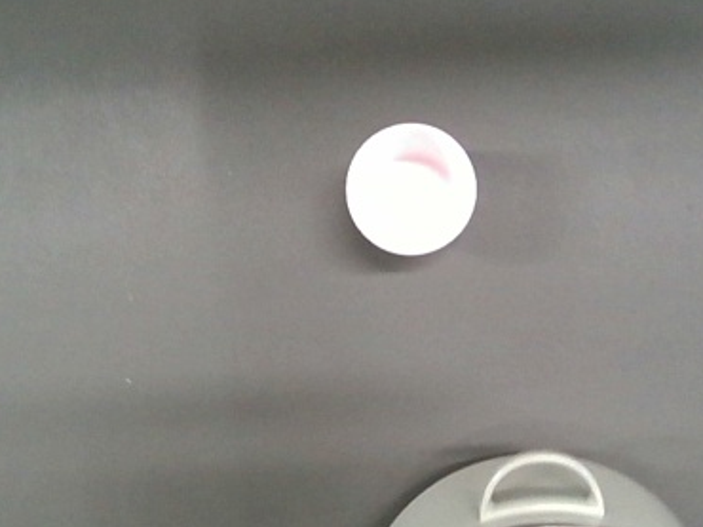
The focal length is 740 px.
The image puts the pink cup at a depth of 20.0 in.
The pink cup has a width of 3.2 in.
